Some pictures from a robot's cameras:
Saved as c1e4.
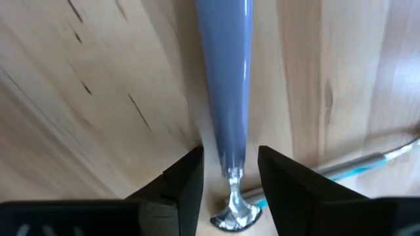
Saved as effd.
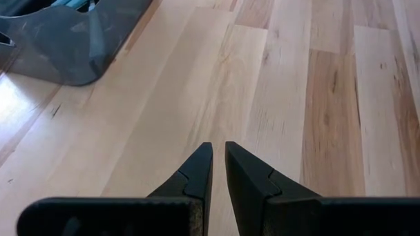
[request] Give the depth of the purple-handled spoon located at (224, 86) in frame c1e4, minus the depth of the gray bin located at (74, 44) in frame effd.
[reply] -9.2 centimeters
